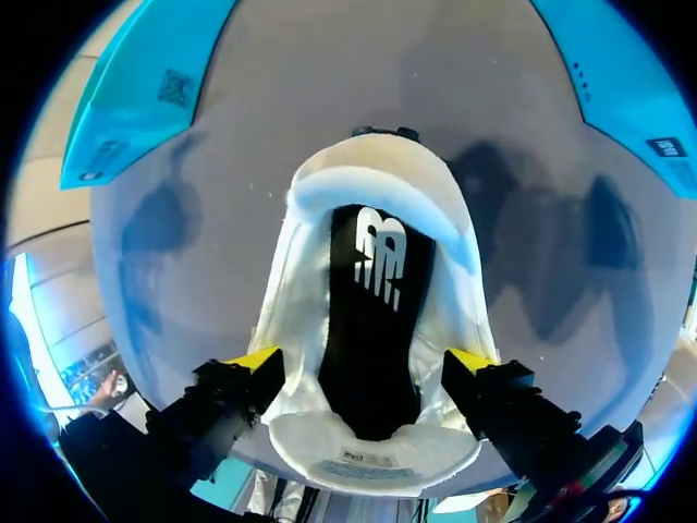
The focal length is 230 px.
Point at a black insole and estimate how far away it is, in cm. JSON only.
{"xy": [381, 258], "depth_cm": 12.9}
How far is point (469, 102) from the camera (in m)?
0.130
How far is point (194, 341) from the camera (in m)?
0.236
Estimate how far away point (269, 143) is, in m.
0.161
